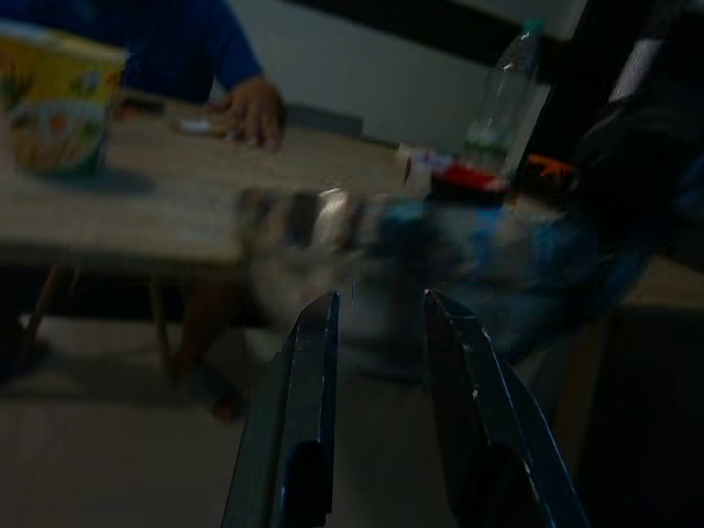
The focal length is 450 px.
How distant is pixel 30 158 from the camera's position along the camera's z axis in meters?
0.320

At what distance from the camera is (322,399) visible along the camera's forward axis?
0.234ft

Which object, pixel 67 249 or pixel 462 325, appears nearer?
pixel 462 325

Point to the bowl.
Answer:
(330, 237)

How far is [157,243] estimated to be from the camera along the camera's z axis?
28.3 cm

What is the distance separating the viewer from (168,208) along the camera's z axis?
0.339 metres

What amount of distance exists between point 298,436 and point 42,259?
25.3 centimetres

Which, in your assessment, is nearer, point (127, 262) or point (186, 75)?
point (127, 262)

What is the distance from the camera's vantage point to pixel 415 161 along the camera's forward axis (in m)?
0.516

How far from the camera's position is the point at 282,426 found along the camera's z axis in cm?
6.8

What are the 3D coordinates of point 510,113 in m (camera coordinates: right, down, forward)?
(0.249, -0.239, 0.723)

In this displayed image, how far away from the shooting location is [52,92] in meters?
0.303

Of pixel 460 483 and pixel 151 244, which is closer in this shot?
pixel 460 483

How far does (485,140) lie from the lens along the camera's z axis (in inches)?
28.86

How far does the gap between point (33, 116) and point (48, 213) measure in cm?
8.0

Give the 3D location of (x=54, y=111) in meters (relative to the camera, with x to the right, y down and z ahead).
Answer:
(-0.211, -0.105, 0.310)

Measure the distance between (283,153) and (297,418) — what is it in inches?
23.41

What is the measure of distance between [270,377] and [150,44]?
94.4 centimetres
